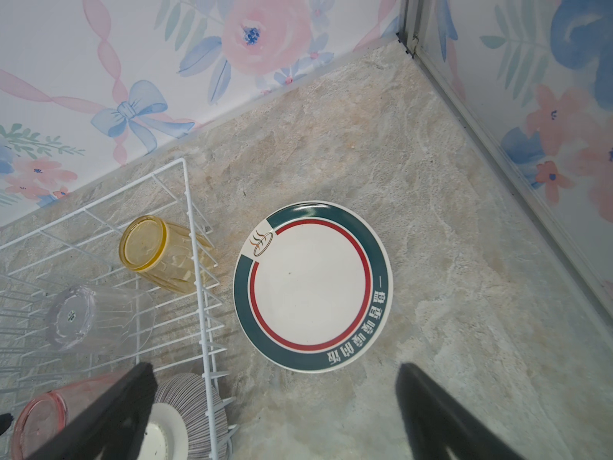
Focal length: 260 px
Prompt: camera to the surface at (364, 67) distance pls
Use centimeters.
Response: 43.9 centimeters.

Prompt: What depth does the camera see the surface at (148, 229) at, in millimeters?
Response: 277 millimeters.

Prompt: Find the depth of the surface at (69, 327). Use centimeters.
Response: 25.6 centimeters.

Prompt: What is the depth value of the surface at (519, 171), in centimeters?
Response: 37.6 centimeters.

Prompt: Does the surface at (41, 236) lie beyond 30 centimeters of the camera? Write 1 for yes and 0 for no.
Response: 1

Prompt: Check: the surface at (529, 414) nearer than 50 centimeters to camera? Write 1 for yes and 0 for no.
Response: 1

